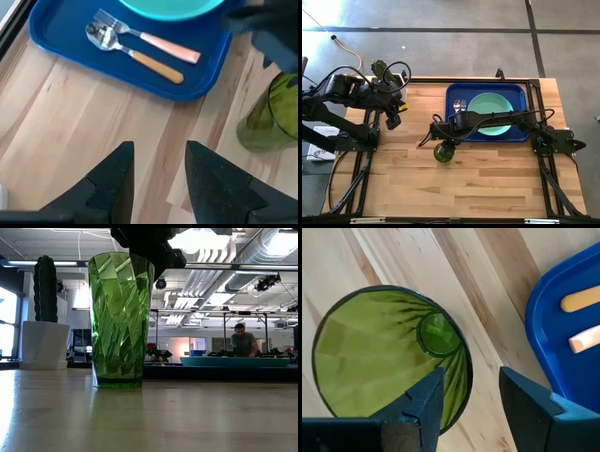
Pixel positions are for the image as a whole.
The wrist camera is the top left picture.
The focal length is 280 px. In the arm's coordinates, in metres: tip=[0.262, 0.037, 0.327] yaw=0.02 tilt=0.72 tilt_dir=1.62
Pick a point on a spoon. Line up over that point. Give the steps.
Spoon: at (131, 50)
Spot straight below the gripper: (152, 199)
Gap right in the picture ≈ -0.032 m
Gap up in the picture ≈ 0.250 m
Picture right, in the arm's axes = (cos(yaw), sin(yaw)) = (cos(0.02), sin(0.02)) = (1.000, 0.020)
Picture up, in the arm's axes = (-sin(yaw), cos(yaw)) = (-0.020, 1.000)
Move = gap right * picture right + gap up * picture up = -0.032 * (1.000, 0.020) + 0.250 * (-0.020, 1.000) = (-0.037, 0.249) m
Target = tip + move = (0.262, 0.037) + (-0.037, 0.249) = (0.225, 0.286) m
Length of the move = sqrt((-0.037)^2 + 0.249^2) = 0.252 m
Lined up before the move (within 0.02 m)? 0.252 >= 0.02, so no
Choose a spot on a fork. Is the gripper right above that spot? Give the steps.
Fork: at (149, 36)
Spot straight below the gripper: (152, 199)
Gap right in the picture ≈ 0.000 m
Gap up in the picture ≈ 0.275 m
Picture right, in the arm's axes = (cos(yaw), sin(yaw)) = (cos(0.02), sin(0.02)) = (1.000, 0.020)
Picture up, in the arm's axes = (-sin(yaw), cos(yaw)) = (-0.020, 1.000)
Move = gap right * picture right + gap up * picture up = 0.000 * (1.000, 0.020) + 0.275 * (-0.020, 1.000) = (-0.006, 0.275) m
Target = tip + move = (0.262, 0.037) + (-0.006, 0.275) = (0.256, 0.312) m
Length of the move = sqrt((-0.006)^2 + 0.275^2) = 0.275 m
Lined up (within 0.02 m)? 0.275 >= 0.02, so no
